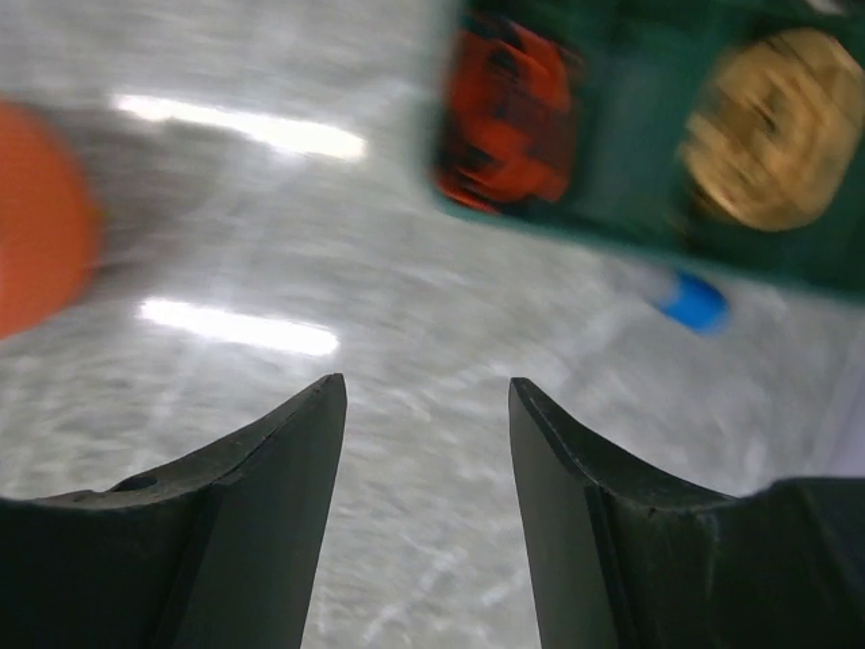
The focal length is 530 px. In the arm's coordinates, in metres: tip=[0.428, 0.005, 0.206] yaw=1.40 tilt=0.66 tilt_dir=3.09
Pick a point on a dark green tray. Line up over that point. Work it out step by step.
Dark green tray: at (650, 53)
Going straight down, the gripper lands at: (466, 283)
Error right in the image ≈ 0.101 m
Error up in the image ≈ 0.130 m
Image right, in the arm's axes = (cos(yaw), sin(yaw)) = (cos(1.40), sin(1.40)) = (0.170, 0.985)
Image up, in the arm's axes = (-sin(yaw), cos(yaw)) = (-0.985, 0.170)
Move = error right × image right + error up × image up = 0.101 × (0.170, 0.985) + 0.130 × (-0.985, 0.170) = (-0.111, 0.122) m
Target = tip + move = (0.428, 0.005) + (-0.111, 0.122) = (0.317, 0.127) m
Distance to move = √((-0.111)² + 0.122²) = 0.165 m
Lined up already (within 0.02 m)? 0.165 ≥ 0.02, so no
